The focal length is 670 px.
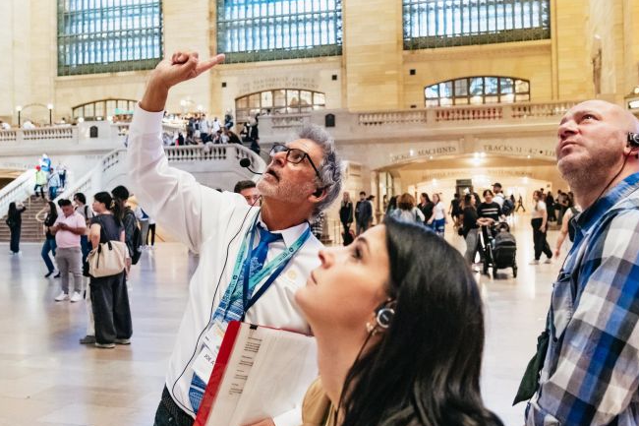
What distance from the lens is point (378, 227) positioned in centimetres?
127

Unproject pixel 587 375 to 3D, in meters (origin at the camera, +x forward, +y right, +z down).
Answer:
(1.46, 0.57, 0.35)

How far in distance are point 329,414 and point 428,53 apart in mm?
31589

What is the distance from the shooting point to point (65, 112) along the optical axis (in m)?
35.3

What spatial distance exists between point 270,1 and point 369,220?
20.5 m

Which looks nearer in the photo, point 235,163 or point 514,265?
point 514,265

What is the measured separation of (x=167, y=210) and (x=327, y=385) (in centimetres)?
109

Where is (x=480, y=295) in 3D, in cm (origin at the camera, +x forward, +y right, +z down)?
(115, 27, 14)

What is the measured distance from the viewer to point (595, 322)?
148 cm

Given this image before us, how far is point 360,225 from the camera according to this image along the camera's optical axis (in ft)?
52.5

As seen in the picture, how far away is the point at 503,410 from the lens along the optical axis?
4.46m

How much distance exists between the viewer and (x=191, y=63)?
6.22 feet

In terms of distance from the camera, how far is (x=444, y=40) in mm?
31652

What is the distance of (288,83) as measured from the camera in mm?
32719

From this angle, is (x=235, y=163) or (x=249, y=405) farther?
(x=235, y=163)

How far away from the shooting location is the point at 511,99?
31.4 meters

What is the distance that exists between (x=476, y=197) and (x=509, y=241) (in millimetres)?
5944

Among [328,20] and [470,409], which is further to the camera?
[328,20]

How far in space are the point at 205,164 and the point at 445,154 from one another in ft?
28.3

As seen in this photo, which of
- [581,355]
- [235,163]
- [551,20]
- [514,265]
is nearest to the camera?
[581,355]

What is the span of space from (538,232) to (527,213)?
23.1 metres

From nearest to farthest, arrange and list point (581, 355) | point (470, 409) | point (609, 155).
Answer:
1. point (470, 409)
2. point (581, 355)
3. point (609, 155)

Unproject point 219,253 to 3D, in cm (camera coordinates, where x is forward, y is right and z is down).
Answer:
(203, -30, 12)
